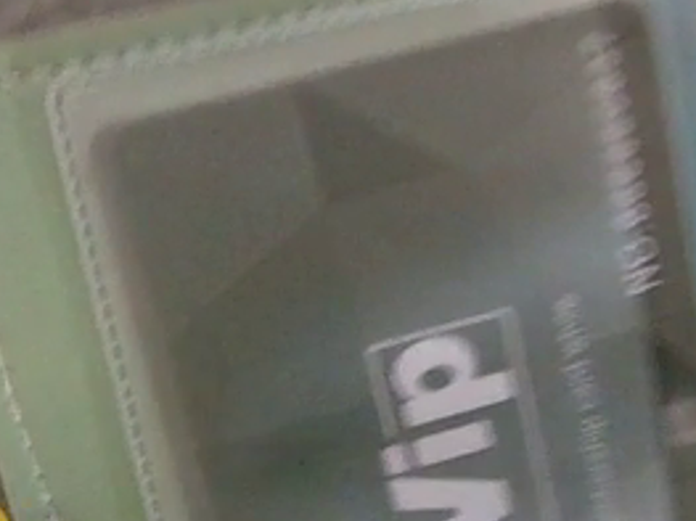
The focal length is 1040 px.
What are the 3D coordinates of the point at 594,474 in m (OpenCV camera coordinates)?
(0.028, 0.024, 0.122)

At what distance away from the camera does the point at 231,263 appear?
4.34 inches

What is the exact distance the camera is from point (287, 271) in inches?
4.38

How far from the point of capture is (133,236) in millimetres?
108

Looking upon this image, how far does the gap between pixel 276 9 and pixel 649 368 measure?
5.9 cm

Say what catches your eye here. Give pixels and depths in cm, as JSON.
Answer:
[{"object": "card holder", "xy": [3, 302], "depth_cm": 10.8}, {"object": "dark credit card", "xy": [427, 448], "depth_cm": 11.8}]

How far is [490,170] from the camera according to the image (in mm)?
112

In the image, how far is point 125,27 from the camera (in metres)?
0.103

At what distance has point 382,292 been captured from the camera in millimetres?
113

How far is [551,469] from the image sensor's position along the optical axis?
0.121 m

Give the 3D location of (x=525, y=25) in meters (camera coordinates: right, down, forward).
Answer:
(0.019, -0.025, 0.109)

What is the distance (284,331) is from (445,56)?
0.111 ft

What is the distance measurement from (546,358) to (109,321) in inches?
1.89

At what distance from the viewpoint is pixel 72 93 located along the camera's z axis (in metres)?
0.104
